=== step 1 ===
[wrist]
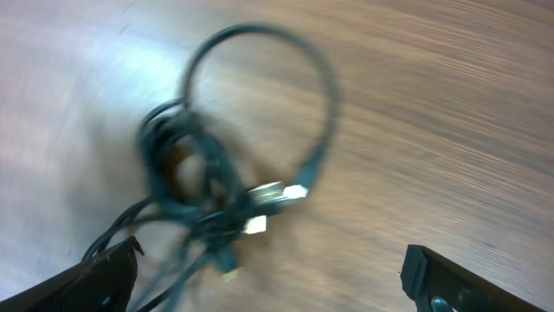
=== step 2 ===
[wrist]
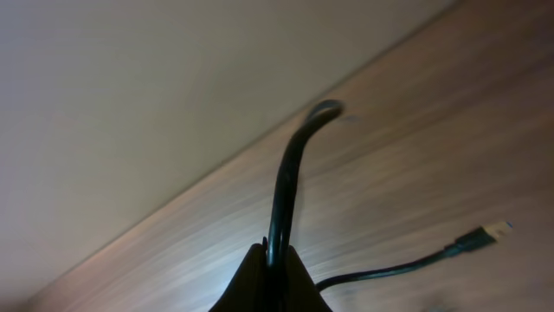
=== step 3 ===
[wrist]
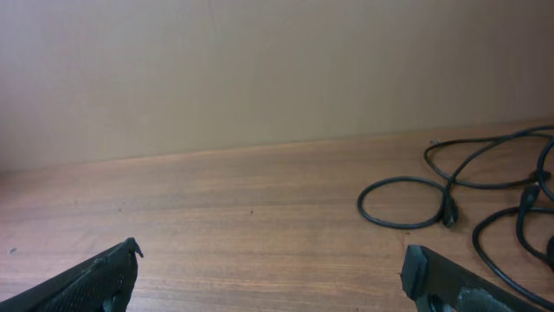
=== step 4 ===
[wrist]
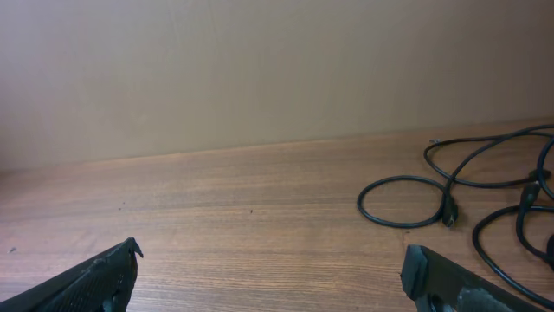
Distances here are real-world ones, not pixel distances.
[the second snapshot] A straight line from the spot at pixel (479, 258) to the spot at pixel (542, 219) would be 2.8 in long.
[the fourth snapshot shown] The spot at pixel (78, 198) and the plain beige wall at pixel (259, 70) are 18.2 in apart.
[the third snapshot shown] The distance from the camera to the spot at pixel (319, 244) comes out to 13.7 in.
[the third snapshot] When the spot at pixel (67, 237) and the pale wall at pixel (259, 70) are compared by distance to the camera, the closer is the spot at pixel (67, 237).
